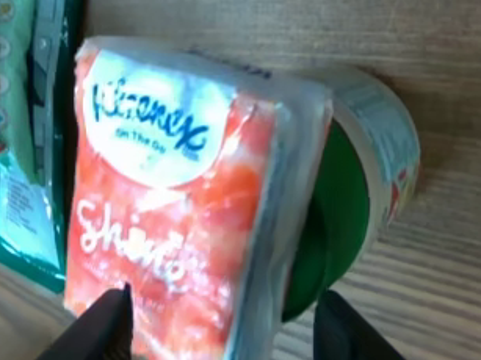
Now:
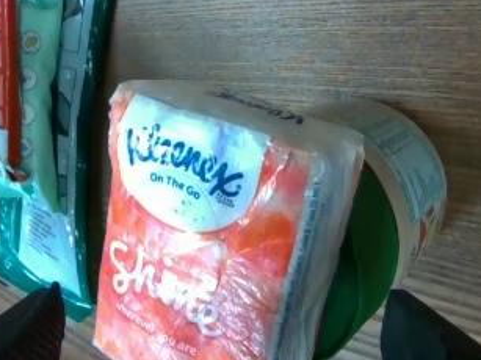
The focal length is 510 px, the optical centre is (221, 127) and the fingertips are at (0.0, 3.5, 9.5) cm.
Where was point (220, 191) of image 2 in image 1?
[185, 145]
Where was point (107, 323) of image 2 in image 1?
[77, 284]
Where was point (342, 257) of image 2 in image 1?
[310, 212]
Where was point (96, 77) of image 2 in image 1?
[72, 46]
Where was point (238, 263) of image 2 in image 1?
[204, 217]
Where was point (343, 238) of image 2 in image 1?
[312, 193]
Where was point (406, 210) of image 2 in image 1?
[378, 171]
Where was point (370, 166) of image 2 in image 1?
[341, 125]
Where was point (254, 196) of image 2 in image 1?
[219, 149]
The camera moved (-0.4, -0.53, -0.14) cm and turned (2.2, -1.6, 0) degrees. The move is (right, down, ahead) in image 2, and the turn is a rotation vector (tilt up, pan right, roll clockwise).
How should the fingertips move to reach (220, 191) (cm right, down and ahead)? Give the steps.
Match in image 1: (185, 145)
Lens distortion: small
Corrected for the turn = (185, 145) rotated by (-2.2, 1.6, 0) degrees = (199, 165)
Disparity in y = 165 - 191 = -26 px
Pixels from centre = 165 - 127 = 38 px
Depth = (focal length * move down - pixels from centre * move ahead) / disparity = (510 * (-0.53) - 38 * (-0.14)) / (-26) = (-270.3 - (-5.32)) / (-26) = -264.98 / (-26) = 10.2 cm
Right of the camera = (x - centre x) * depth / focal length = (220 - 221) * 10.2 / 510 = 0.0 cm
Down from the camera = (y - centre y) * depth / focal length = (191 - 127) * 10.2 / 510 = 1.3 cm
Offset = (right, down, depth) - fingertips = (0.0, 1.3, 10.2) - (0.0, 3.5, 9.5) = (0.0, -2.2, 0.7) cm
Would closing now pinch that exact spot? no
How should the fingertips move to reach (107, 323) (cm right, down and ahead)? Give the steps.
Match in image 1: (77, 284)
Lens distortion: small
Corrected for the turn = (77, 284) rotated by (-2.2, 1.6, 0) degrees = (91, 304)
Disparity in y = 304 - 323 = -19 px
Pixels from centre = 304 - 127 = 177 px
Depth = (focal length * move down - pixels from centre * move ahead) / disparity = (510 * (-0.53) - 177 * (-0.14)) / (-19) = (-270.3 - (-24.78)) / (-19) = -245.52 / (-19) = 12.9 cm
Right of the camera = (x - centre x) * depth / focal length = (107 - 221) * 12.9 / 510 = -2.9 cm
Down from the camera = (y - centre y) * depth / focal length = (323 - 127) * 12.9 / 510 = 5.0 cm
Offset = (right, down, depth) - fingertips = (-2.9, 5.0, 12.9) - (0.0, 3.5, 9.5) = (-2.9, 1.5, 3.4) cm
Would closing now pinch that exact spot? no
